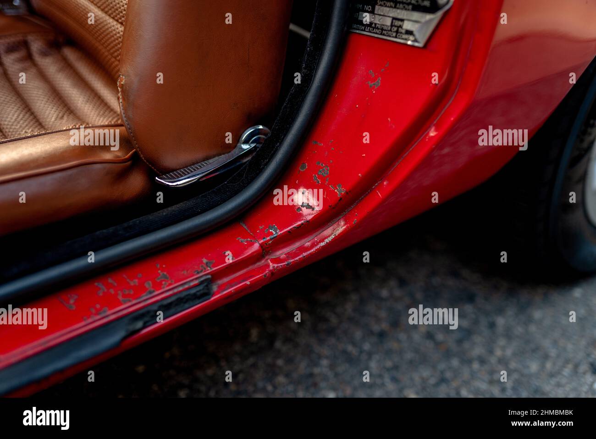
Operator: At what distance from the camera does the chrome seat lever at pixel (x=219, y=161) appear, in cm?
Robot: Roughly 81.4 cm.
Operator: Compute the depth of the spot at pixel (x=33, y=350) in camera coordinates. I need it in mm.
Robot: The depth is 695 mm.
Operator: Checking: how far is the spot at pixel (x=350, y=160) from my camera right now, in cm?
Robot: Roughly 79.1 cm.
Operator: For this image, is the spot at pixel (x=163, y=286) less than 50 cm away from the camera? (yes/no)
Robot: no
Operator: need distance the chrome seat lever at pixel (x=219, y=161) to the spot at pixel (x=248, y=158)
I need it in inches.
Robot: Approximately 1.6 in.
